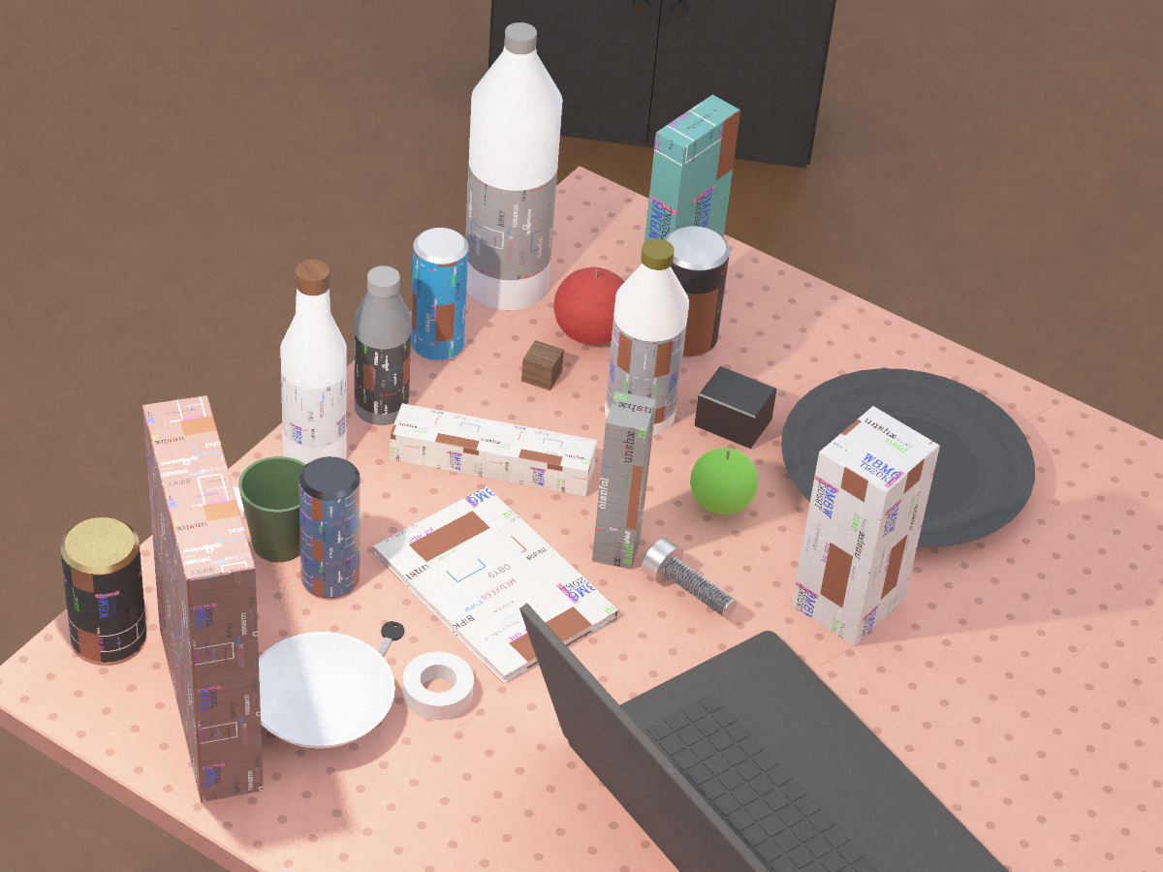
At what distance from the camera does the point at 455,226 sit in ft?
13.074

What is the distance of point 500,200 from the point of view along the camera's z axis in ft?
8.130

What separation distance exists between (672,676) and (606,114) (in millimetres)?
2027

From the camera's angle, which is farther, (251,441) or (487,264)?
(251,441)

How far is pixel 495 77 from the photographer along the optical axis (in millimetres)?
2411

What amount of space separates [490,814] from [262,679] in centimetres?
23.4

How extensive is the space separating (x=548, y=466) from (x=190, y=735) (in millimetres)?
457

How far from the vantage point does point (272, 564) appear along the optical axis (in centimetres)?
230.3

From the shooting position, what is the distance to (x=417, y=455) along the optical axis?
2398mm

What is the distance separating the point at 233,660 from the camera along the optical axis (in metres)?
1.993

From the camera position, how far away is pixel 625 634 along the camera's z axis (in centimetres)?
226.9

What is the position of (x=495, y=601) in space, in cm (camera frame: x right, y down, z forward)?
(-7.7, 14.8, 227.4)

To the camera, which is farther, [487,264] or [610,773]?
[487,264]

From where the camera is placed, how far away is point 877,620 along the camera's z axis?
229.1cm

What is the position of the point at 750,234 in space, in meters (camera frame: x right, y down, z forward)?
(0.268, -0.319, 4.017)

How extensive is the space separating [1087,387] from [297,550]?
1.829m

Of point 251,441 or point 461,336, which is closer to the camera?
point 461,336
